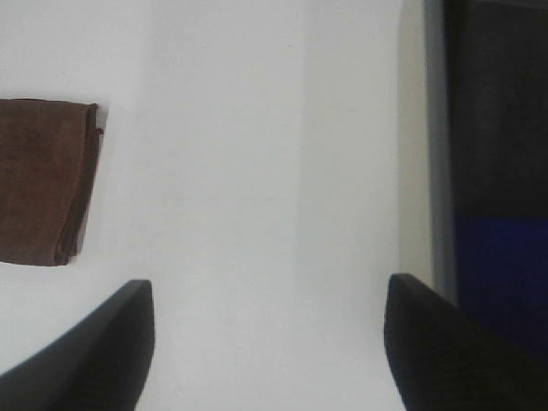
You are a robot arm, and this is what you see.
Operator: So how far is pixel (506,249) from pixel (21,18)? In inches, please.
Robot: 20.9 inches
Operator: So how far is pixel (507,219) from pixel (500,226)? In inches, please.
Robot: 0.3 inches
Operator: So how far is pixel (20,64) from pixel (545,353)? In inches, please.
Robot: 21.9 inches
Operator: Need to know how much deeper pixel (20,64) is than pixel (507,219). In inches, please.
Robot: 3.9 inches
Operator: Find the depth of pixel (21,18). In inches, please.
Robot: 19.7 inches
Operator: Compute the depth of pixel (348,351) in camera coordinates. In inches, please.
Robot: 15.4 inches
